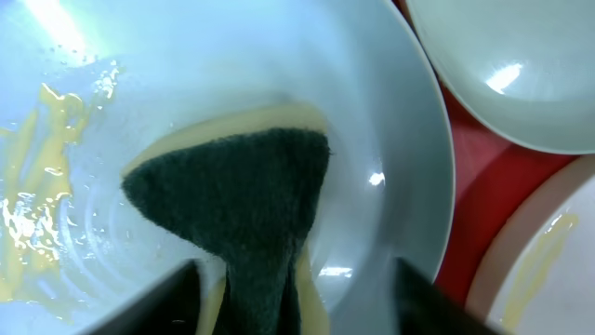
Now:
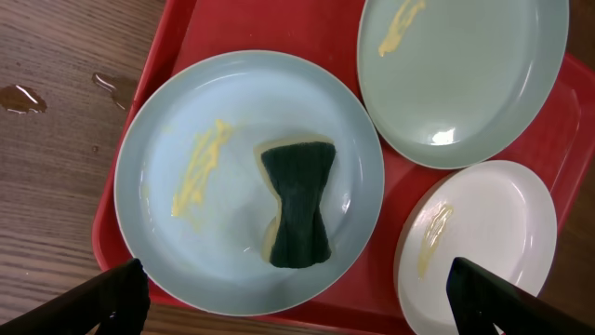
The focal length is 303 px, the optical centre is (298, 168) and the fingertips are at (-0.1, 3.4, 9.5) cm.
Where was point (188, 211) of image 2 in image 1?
[34, 289]
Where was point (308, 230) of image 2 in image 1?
[270, 327]
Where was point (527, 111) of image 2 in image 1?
out of view
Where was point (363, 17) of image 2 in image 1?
out of view
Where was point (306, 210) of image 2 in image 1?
[266, 291]
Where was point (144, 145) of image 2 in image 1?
out of view
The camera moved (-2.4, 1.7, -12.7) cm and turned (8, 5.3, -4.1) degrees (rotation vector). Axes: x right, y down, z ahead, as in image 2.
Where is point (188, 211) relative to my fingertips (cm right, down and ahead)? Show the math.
Same point in image 1: (34, 289)
Lens distortion: small
Corrected for the turn = (34, 289) rotated by (-8, -5.3, 4.1) degrees = (-53, 332)
Disparity in x = -53 − 188 = -241 px
Pixels from centre = -53 − 298 = -351 px
Depth = (focal length × move right − pixels from centre × move ahead) ÷ disparity = (303 × (-2.4) − (-351) × (-12.7)) ÷ (-241) = (-727.2 − 4457.7) ÷ (-241) = -5184.9 ÷ (-241) = 21.5 cm
Right of the camera = (x − centre x) × depth ÷ focal length = (188 − 298) × 21.5 ÷ 303 = -7.8 cm
Down from the camera = (y − centre y) × depth ÷ focal length = (211 − 168) × 21.5 ÷ 303 = 3.1 cm
From the fingertips = (right, down, depth) − fingertips = (-7.8, 3.1, 21.5) − (-0.1, 3.4, 9.5) = (-7.7, -0.3, 12.0) cm
Between the fingers? no
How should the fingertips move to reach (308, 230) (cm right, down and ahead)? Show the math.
Same point in image 1: (270, 327)
Lens distortion: small
Corrected for the turn = (270, 327) rotated by (-8, -5.3, 4.1) degrees = (223, 385)
Disparity in y = 385 − 230 = 155 px
Pixels from centre = 385 − 168 = 217 px
Depth = (focal length × move down − pixels from centre × move ahead) ÷ disparity = (303 × 1.7 − 217 × (-12.7)) ÷ 155 = (515.1 − (-2755.9)) ÷ 155 = 3271 ÷ 155 = 21.1 cm
Right of the camera = (x − centre x) × depth ÷ focal length = (308 − 298) × 21.1 ÷ 303 = 0.7 cm
Down from the camera = (y − centre y) × depth ÷ focal length = (230 − 168) × 21.1 ÷ 303 = 4.3 cm
From the fingertips = (right, down, depth) − fingertips = (0.7, 4.3, 21.1) − (-0.1, 3.4, 9.5) = (0.8, 0.9, 11.6) cm
Between the fingers? no
